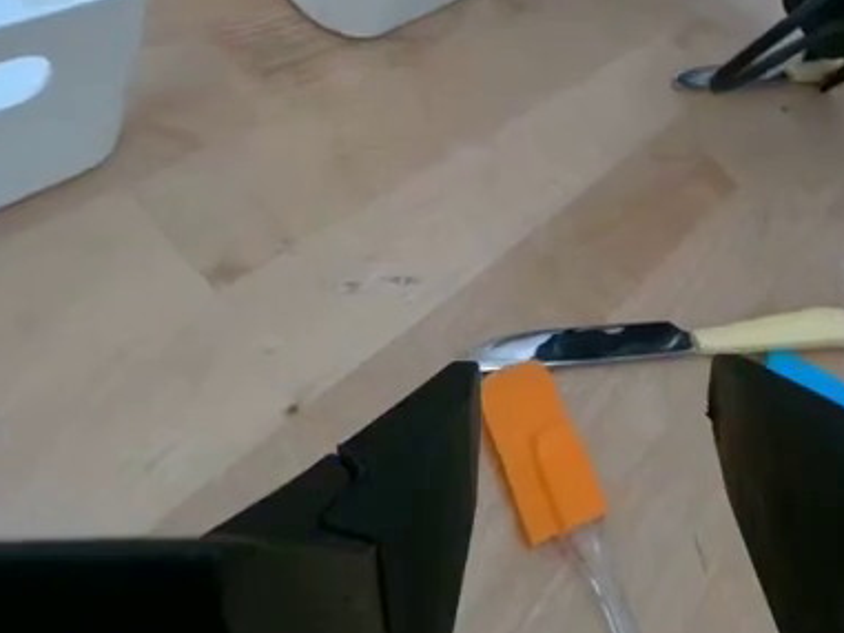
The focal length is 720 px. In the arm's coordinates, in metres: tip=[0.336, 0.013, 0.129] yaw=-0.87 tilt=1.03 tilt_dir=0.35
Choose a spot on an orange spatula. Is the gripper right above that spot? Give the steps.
Orange spatula: pixel (554, 490)
Spot straight below the gripper: (335, 546)
Offset right in the image ≈ 0.068 m
Offset up in the image ≈ 0.023 m
Image right, in the arm's axes = (cos(yaw), sin(yaw)) = (cos(-0.87), sin(-0.87)) = (0.645, -0.764)
Image up, in the arm's axes = (-sin(yaw), cos(yaw)) = (0.764, 0.645)
Move = offset right × image right + offset up × image up = 0.068 × (0.645, -0.764) + 0.023 × (0.764, 0.645) = (0.061, -0.037) m
New position = tip + move = (0.336, 0.013) + (0.061, -0.037) = (0.397, -0.024) m
Distance to move = √(0.061² + (-0.037)²) = 0.071 m
Lined up (within 0.02 m)? 0.071 ≥ 0.02, so no
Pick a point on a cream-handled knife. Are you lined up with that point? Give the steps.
Cream-handled knife: pixel (816, 328)
Spot straight below the gripper: (335, 546)
Offset right in the image ≈ 0.207 m
Offset up in the image ≈ 0.114 m
Image right, in the arm's axes = (cos(yaw), sin(yaw)) = (cos(-0.87), sin(-0.87)) = (0.645, -0.764)
Image up, in the arm's axes = (-sin(yaw), cos(yaw)) = (0.764, 0.645)
Move = offset right × image right + offset up × image up = 0.207 × (0.645, -0.764) + 0.114 × (0.764, 0.645) = (0.221, -0.085) m
New position = tip + move = (0.336, 0.013) + (0.221, -0.085) = (0.557, -0.072) m
Distance to move = √(0.221² + (-0.085)²) = 0.237 m
Lined up (within 0.02 m)? 0.237 ≥ 0.02, so no
